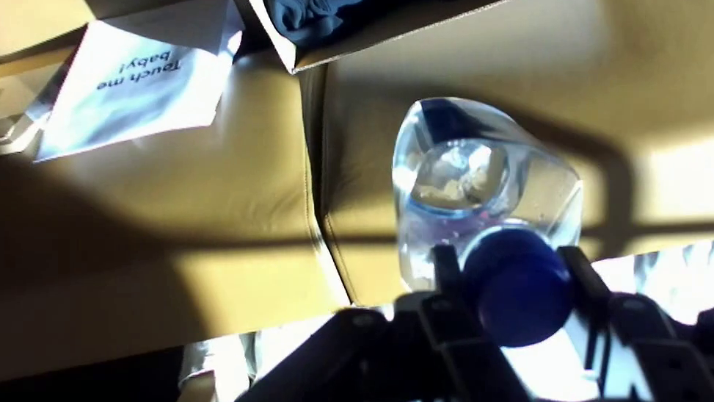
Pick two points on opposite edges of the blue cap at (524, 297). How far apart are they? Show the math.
Real size ≈ 3.3 cm
Opposite edges: (484, 236), (550, 335)
Apparent size = sqrt((550 - 484)^2 + (335 - 236)^2) = 119 px
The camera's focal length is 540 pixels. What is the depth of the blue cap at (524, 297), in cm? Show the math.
Depth = focal length * real size / apparent size = 540 * 3.3 / 119 = 15.0 cm
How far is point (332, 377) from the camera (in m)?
0.100
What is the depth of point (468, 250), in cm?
15.9
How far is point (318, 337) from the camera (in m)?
0.113
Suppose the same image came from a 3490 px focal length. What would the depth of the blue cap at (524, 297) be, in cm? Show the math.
Depth = focal length * real size / apparent size = 3490 * 3.3 / 119 = 96.8 cm
